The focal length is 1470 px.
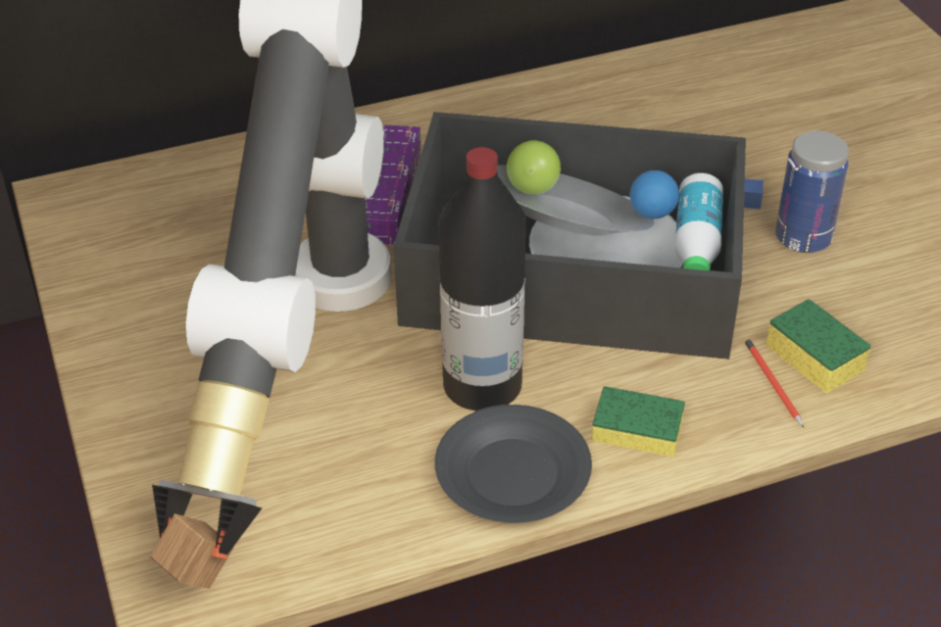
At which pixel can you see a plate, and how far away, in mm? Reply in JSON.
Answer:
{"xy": [513, 463], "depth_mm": 1536}

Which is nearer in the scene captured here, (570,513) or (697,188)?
(570,513)

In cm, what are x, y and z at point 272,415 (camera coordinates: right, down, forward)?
(-21.6, 11.1, 159.5)

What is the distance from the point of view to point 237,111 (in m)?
2.017

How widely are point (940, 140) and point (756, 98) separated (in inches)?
9.91

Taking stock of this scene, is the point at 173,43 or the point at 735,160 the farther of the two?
the point at 173,43

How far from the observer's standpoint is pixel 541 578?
2.596m

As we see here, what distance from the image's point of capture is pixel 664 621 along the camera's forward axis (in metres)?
2.527

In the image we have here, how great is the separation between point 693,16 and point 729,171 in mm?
493

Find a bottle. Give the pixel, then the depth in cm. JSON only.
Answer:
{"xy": [699, 220], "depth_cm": 167.3}

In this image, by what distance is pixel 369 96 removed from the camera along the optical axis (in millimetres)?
2079

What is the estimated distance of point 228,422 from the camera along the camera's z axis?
53.18 inches

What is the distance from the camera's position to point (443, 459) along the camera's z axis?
152.4cm

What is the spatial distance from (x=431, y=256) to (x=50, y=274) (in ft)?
1.601

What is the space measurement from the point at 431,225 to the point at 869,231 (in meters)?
0.542

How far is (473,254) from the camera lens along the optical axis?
1446 millimetres

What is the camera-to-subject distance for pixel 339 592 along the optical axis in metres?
1.422

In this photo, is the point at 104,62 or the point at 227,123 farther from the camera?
the point at 227,123

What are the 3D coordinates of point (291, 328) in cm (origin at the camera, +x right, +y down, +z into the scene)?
(-16.6, 1.4, 136.6)
